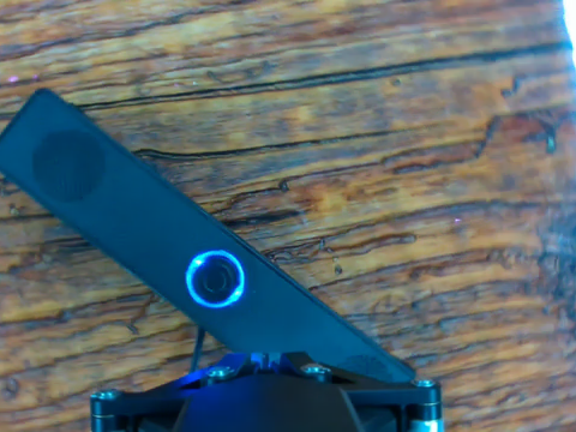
Let me know whether the spot at (81, 335) is farther from the camera than 810 millimeters. (yes/no)
no

Let me know whether the spot at (112, 223) is farther from the camera than 140 millimeters. (yes/no)
yes

Let me know whether the spot at (492, 192) is farther from the camera than 200 millimeters. (yes/no)
yes

Let me know whether the spot at (225, 49) is farther from the camera than 300 millimeters. (yes/no)
yes

